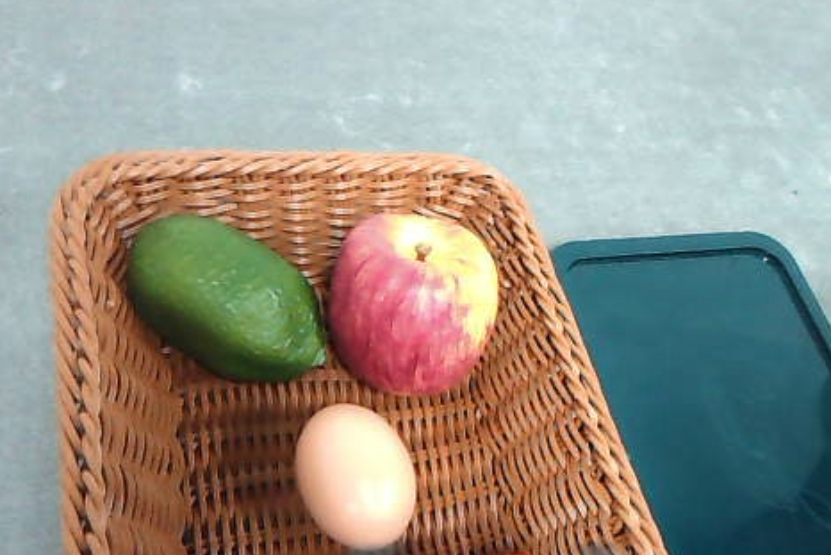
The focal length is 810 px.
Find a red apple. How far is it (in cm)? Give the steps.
Position in the image: (411, 311)
Edge pixels: (394, 392), (429, 219)
Apparent span = sqrt((429 - 394)^2 + (392 - 219)^2) = 177 px
True span: about 7.4 cm
Depth = focal length * true span / apparent span = 810 * 7.4 / 177 = 33.9 cm
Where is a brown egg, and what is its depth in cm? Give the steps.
Position in the image: (355, 477)
Edge pixels: (331, 405), (379, 547)
Apparent span = sqrt((379 - 331)^2 + (547 - 405)^2) = 150 px
True span: about 5.8 cm
Depth = focal length * true span / apparent span = 810 * 5.8 / 150 = 31.3 cm
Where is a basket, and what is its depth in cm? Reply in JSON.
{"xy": [193, 543], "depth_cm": 30.9}
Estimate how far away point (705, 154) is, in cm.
53.8
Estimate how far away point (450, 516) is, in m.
0.344
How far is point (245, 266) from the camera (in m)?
0.316
